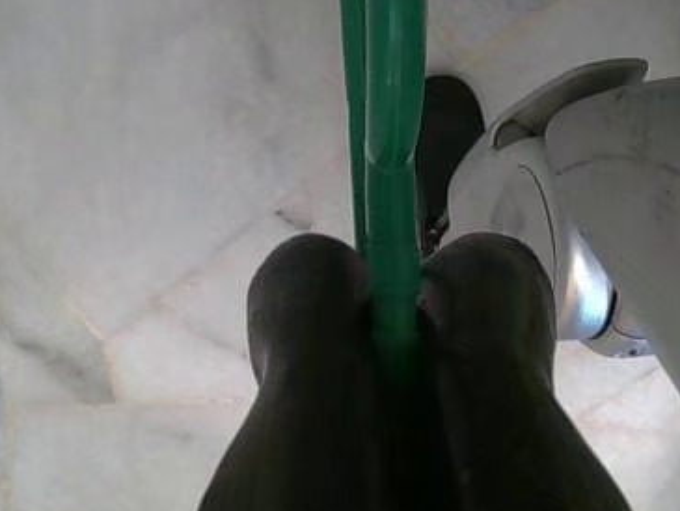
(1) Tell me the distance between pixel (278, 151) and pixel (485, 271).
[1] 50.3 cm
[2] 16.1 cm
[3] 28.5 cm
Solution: 1
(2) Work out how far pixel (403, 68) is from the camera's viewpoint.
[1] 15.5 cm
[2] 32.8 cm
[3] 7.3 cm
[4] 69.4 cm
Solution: 3
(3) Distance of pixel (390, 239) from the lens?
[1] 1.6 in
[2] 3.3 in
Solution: 2
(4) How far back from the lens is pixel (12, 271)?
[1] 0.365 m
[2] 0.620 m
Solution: 2
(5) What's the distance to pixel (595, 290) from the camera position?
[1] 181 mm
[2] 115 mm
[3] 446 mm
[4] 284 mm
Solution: 4
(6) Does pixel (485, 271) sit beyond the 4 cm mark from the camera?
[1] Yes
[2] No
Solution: 1
